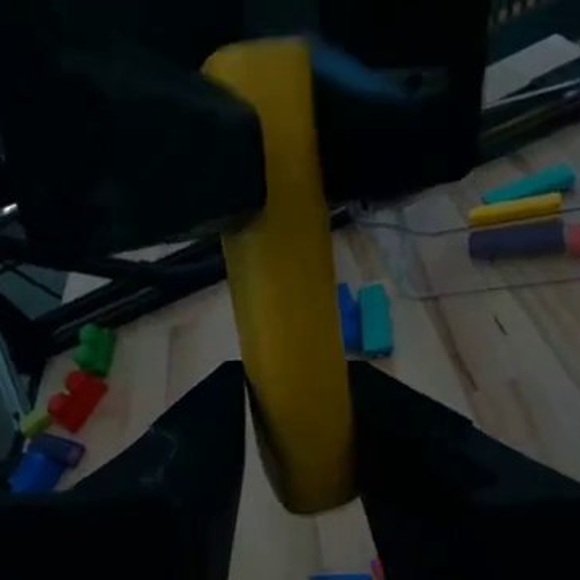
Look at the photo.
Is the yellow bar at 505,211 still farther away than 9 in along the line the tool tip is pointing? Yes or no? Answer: Yes
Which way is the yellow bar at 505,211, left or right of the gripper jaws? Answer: Right
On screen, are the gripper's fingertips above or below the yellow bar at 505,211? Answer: Below
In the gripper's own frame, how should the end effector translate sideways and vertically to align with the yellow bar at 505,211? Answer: 8.8 in right; 1.7 in down
